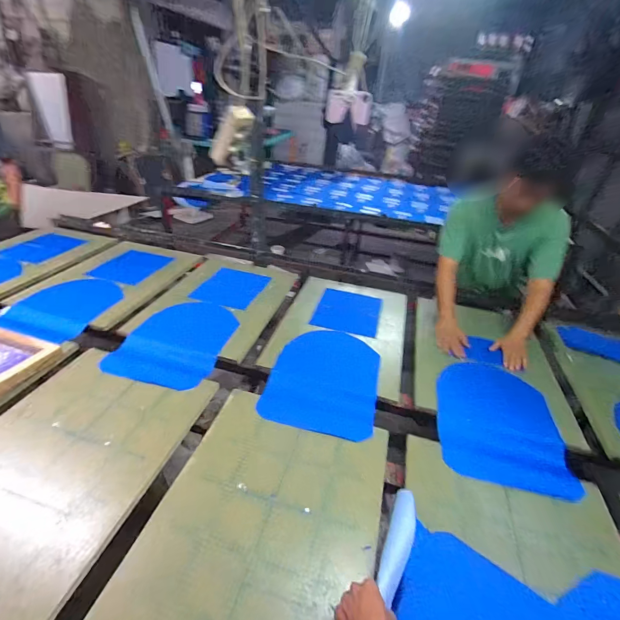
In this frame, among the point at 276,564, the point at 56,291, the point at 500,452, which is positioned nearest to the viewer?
the point at 276,564

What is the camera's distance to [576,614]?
632 mm

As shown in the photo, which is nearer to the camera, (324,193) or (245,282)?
(245,282)

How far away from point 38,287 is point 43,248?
1.244 ft

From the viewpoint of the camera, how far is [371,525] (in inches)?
28.07

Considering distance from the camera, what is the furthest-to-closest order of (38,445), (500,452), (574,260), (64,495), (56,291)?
(574,260) → (56,291) → (500,452) → (38,445) → (64,495)

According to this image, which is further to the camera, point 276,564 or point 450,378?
point 450,378

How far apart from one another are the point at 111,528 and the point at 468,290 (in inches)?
58.77

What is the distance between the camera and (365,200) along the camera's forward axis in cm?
263.4

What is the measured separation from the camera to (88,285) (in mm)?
1484

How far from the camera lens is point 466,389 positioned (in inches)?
42.03

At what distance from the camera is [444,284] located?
49.72 inches

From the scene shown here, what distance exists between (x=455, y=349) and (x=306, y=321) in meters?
0.539

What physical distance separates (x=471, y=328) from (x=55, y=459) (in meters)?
1.612

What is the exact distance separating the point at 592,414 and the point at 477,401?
0.354 meters

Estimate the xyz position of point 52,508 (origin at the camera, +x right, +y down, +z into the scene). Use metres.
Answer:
(-0.516, 0.399, 0.682)

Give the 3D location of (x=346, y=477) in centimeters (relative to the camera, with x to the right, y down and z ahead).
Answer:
(8.6, 39.4, 80.1)

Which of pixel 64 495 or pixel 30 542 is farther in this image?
pixel 64 495

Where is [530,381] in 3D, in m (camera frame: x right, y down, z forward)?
(0.732, 0.236, 1.129)

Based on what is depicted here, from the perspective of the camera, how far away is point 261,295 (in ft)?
4.584

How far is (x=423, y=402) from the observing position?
39.19 inches

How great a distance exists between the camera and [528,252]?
4.174 ft

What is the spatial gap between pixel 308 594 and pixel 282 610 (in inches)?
1.99
